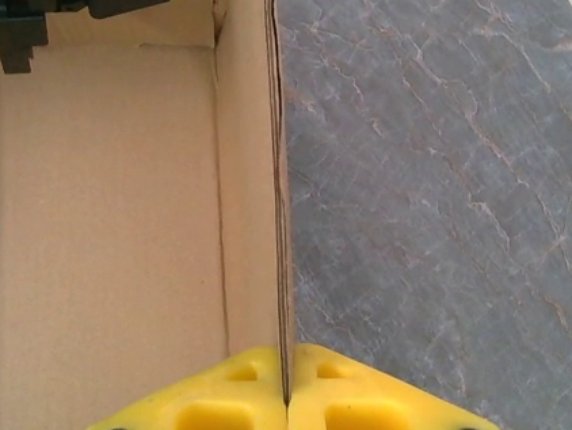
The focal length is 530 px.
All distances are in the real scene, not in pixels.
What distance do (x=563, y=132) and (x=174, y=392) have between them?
39.9 centimetres

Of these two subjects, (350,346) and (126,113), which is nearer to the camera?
(126,113)

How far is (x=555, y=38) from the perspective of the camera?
0.405m

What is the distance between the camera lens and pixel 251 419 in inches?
2.85

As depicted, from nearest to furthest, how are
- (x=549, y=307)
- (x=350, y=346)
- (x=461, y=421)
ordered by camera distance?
1. (x=461, y=421)
2. (x=350, y=346)
3. (x=549, y=307)

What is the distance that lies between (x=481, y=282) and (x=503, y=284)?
16mm

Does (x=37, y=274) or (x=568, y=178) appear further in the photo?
(x=568, y=178)

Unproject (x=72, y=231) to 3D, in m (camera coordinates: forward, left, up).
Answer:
(0.291, 0.116, -0.009)

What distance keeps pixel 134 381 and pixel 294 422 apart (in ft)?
0.766

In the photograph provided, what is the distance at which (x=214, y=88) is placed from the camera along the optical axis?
1.018 ft

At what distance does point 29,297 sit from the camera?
0.286 m

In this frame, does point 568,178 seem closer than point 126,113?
No

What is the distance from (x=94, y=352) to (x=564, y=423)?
303 millimetres

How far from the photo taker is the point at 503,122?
38.7 centimetres

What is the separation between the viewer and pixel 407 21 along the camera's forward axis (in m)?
0.388

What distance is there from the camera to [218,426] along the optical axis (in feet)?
0.247

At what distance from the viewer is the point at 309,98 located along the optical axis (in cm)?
36.7

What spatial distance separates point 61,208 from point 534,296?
1.022 ft

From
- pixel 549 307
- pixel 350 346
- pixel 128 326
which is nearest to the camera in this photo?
pixel 128 326

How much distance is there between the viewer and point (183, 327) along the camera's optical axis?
0.941 feet

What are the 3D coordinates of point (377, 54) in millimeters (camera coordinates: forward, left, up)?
(380, -67, 117)

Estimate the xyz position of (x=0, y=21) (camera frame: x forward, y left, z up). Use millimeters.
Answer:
(176, 97, 66)

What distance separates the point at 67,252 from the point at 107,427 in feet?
0.793
